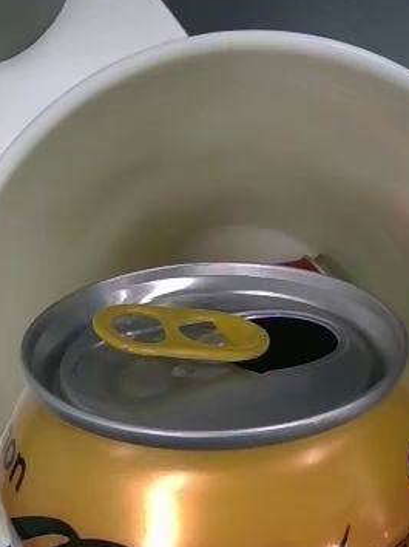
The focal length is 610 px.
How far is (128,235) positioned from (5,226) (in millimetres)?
97

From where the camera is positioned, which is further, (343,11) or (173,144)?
(343,11)

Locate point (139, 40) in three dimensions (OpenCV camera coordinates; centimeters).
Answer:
(-4.6, -16.5, 45.2)

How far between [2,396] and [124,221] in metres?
0.105

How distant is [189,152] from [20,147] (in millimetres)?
87

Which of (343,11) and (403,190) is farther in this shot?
(343,11)

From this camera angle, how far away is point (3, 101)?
454 millimetres

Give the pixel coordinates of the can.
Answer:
(215, 513)

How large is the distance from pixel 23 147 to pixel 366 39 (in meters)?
1.119

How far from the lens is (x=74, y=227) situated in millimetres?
262

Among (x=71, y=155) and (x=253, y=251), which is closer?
(x=71, y=155)

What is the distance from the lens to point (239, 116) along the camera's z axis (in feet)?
0.800

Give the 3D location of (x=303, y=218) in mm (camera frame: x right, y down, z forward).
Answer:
(51, -28, 315)

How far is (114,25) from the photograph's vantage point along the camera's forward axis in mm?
453

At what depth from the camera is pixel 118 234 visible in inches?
11.65

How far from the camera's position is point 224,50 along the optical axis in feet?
0.652

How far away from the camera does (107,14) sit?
454 millimetres

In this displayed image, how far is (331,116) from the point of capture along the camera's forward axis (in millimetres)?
229
